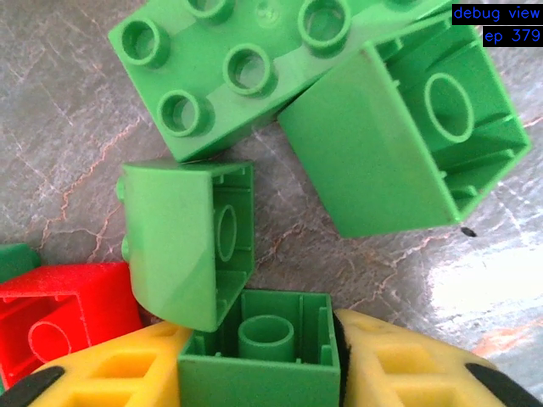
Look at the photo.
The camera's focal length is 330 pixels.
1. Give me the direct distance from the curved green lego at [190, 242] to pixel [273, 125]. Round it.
Close to 0.04 meters.
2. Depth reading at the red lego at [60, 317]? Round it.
Around 0.09 meters.
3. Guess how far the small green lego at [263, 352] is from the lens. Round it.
I'd estimate 0.07 meters.
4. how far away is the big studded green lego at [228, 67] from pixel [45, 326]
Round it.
roughly 0.08 meters
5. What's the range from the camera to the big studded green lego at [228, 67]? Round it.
Looks like 0.06 meters.
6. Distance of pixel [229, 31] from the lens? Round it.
It's 0.07 meters away.
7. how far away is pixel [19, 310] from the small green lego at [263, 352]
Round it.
The distance is about 0.07 meters.
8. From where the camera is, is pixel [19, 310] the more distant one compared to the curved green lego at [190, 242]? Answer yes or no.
Yes
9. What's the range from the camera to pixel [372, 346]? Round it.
That's 0.07 meters.
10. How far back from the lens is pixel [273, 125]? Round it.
Maybe 0.09 meters.
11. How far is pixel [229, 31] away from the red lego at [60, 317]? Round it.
0.08 meters
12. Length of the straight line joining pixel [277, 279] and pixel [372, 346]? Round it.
0.03 meters
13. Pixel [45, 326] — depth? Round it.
Around 0.09 meters.
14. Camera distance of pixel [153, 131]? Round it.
About 0.09 meters from the camera.
